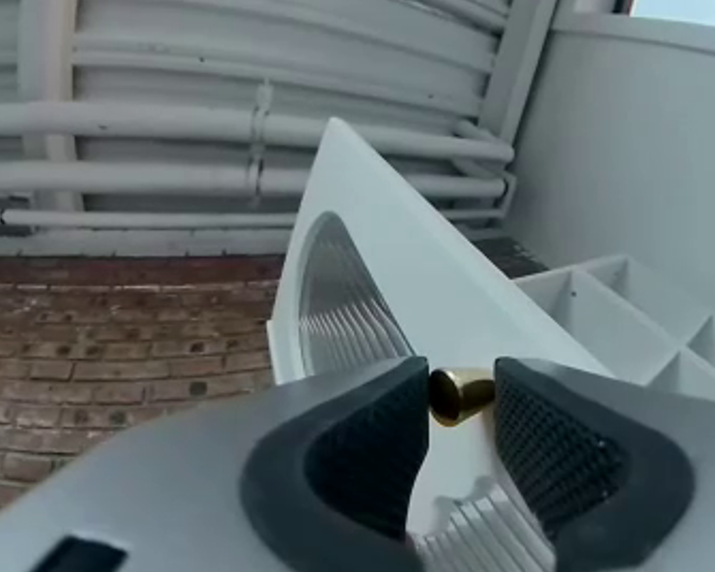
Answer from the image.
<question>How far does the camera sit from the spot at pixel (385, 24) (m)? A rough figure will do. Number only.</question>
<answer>1.04</answer>
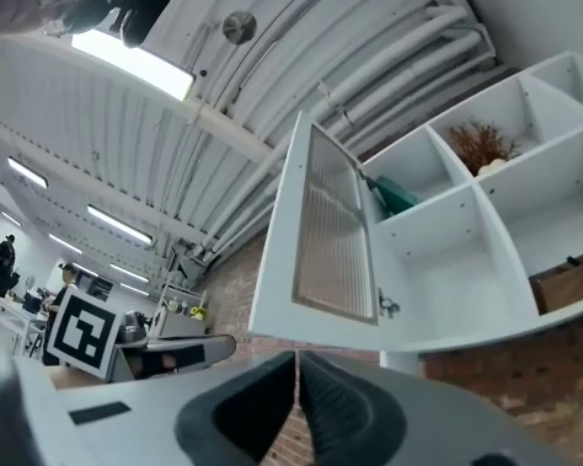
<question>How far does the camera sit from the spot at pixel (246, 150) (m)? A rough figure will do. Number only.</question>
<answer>1.56</answer>
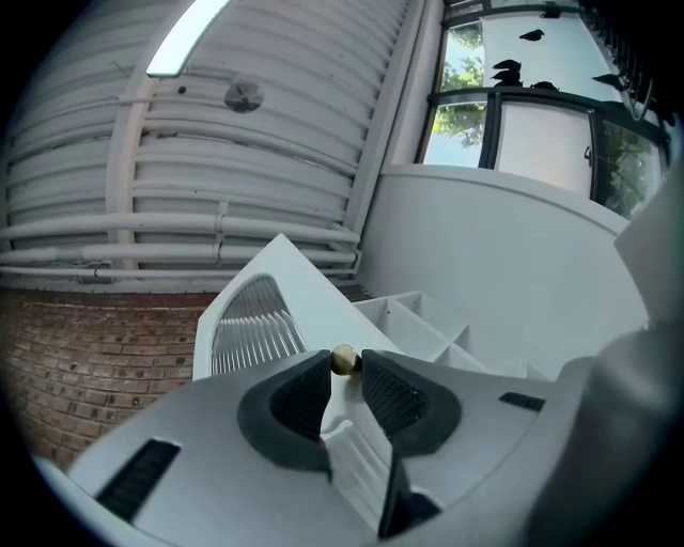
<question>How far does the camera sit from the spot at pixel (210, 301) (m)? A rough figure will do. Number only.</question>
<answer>0.76</answer>
